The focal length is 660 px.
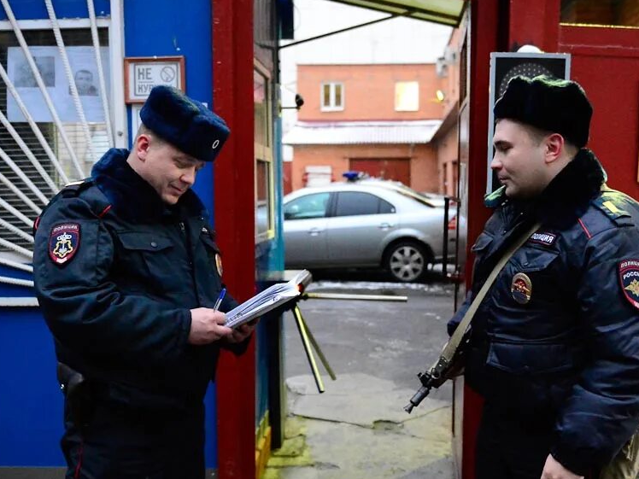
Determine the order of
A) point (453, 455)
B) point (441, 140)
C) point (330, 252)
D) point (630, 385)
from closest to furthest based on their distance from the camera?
point (630, 385)
point (453, 455)
point (330, 252)
point (441, 140)

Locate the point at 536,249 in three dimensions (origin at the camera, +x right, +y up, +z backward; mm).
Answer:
(617, -29, -1822)

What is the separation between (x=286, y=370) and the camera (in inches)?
231

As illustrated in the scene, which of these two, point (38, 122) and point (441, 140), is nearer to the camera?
point (38, 122)

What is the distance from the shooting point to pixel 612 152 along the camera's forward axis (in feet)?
8.89

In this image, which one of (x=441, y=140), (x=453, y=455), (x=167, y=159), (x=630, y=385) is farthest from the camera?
(x=441, y=140)

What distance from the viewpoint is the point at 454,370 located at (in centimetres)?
216

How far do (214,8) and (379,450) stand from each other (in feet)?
8.93

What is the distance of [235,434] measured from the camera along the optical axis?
2.96m

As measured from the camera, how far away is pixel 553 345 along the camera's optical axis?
177 centimetres

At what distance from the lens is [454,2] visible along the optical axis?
407 cm

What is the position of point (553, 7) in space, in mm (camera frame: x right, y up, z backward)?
(956, 949, -2649)

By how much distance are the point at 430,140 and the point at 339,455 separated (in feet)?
68.2

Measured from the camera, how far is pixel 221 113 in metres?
2.81

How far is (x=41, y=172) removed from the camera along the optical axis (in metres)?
2.95

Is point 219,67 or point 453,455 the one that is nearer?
point 219,67

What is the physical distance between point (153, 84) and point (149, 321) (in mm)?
1303

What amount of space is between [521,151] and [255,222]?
1.43 meters

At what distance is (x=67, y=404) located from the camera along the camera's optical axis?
6.58 feet

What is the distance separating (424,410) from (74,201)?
11.2 feet

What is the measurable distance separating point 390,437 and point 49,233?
2.92 m

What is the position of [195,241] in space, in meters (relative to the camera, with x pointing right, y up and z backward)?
(-0.40, -0.01, -2.17)
